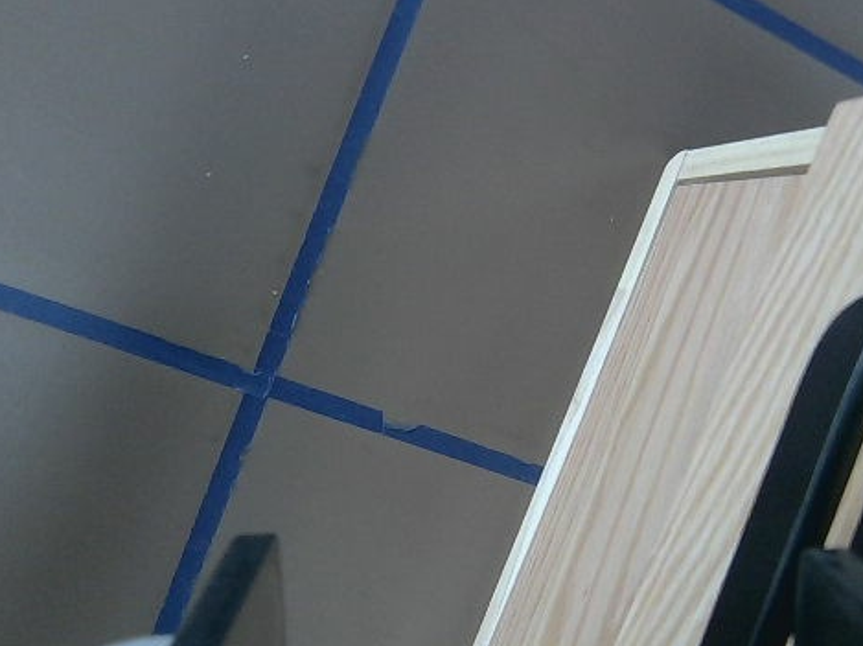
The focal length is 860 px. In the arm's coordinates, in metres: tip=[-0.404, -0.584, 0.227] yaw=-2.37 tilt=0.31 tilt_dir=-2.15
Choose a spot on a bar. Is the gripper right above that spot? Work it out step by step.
Bar: at (836, 455)
Where the gripper would land: (362, 373)
Error right in the picture ≈ 0.038 m
Error up in the picture ≈ 0.025 m (measured in the arm's xy plane; from this camera angle, the point appears below the landing spot)
Picture right, in the arm's axes = (cos(yaw), sin(yaw)) = (cos(-2.37), sin(-2.37)) = (-0.717, -0.697)
Picture up, in the arm's axes = (-sin(yaw), cos(yaw)) = (0.697, -0.717)
Move = error right × picture right + error up × picture up = 0.038 × (-0.717, -0.697) + 0.025 × (0.697, -0.717) = (-0.010, -0.044) m
Goal = tip + move = (-0.404, -0.584) + (-0.010, -0.044) = (-0.414, -0.628) m
Distance to move = √((-0.010)² + (-0.044)²) = 0.045 m
Lined up (within 0.02 m)? 0.045 ≥ 0.02, so no
